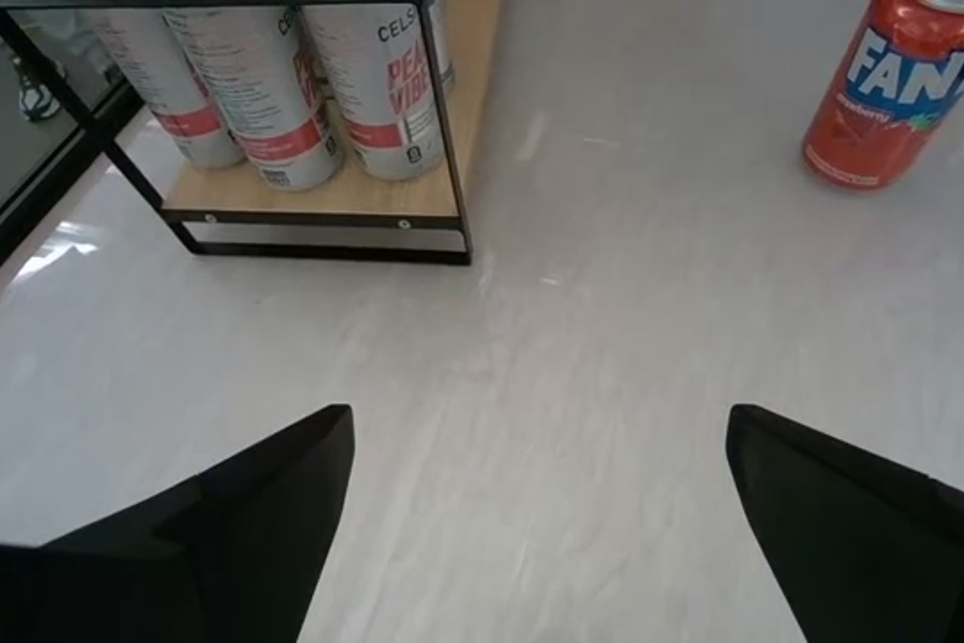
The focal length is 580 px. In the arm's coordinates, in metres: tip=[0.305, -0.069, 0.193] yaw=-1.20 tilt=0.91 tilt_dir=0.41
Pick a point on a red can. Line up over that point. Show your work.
Red can: at (927, 41)
Going straight down, the gripper lands at: (527, 585)
Error right in the picture ≈ 0.209 m
Error up in the picture ≈ 0.230 m
Picture right, in the arm's axes = (cos(yaw), sin(yaw)) = (cos(-1.20), sin(-1.20)) = (0.362, -0.932)
Picture up, in the arm's axes = (-sin(yaw), cos(yaw)) = (0.932, 0.362)
Move = error right × picture right + error up × picture up = 0.209 × (0.362, -0.932) + 0.230 × (0.932, 0.362) = (0.290, -0.112) m
Goal = tip + move = (0.305, -0.069) + (0.290, -0.112) = (0.595, -0.181) m
Length of the move = √(0.290² + (-0.112)²) = 0.311 m
Already lined up (within 0.02 m)? 0.311 ≥ 0.02, so no
